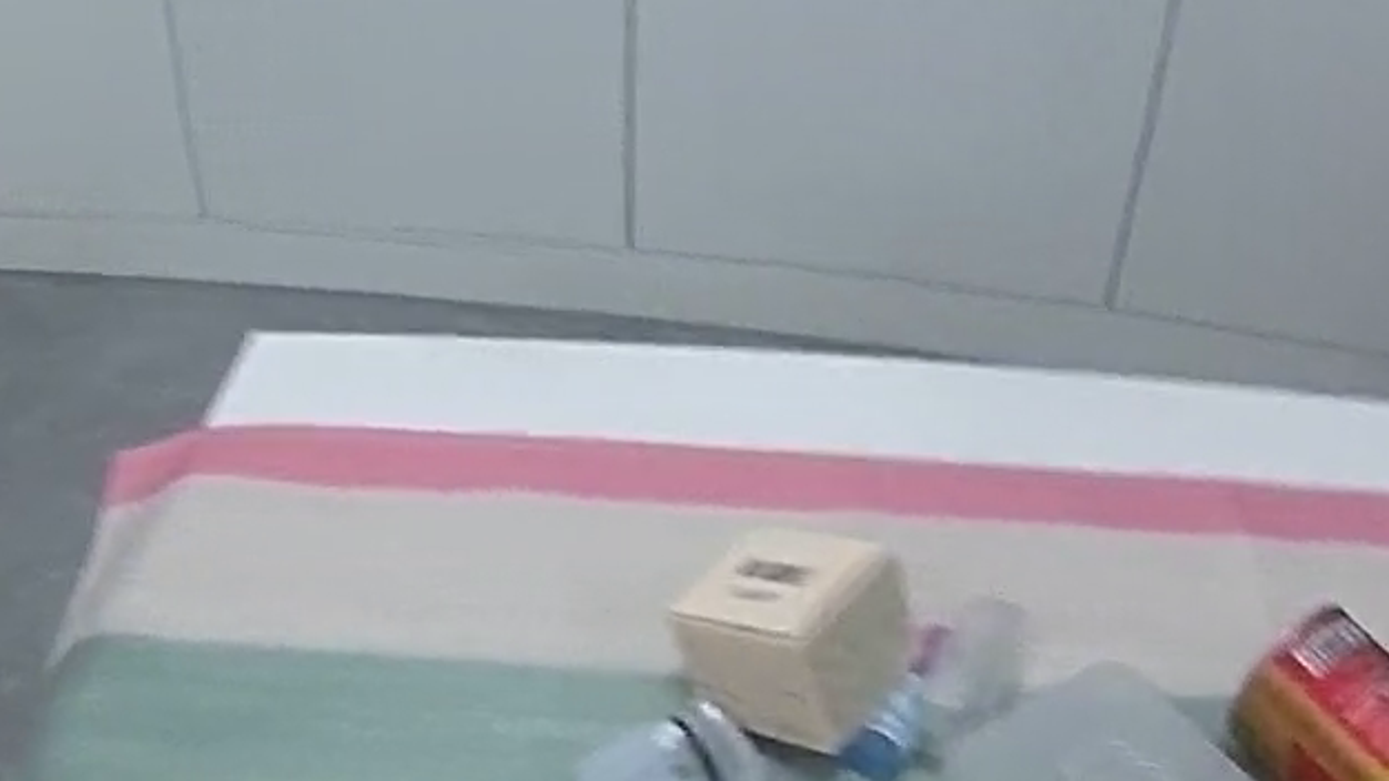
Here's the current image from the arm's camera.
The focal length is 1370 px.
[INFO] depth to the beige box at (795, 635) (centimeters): 38
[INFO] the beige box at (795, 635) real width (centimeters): 6
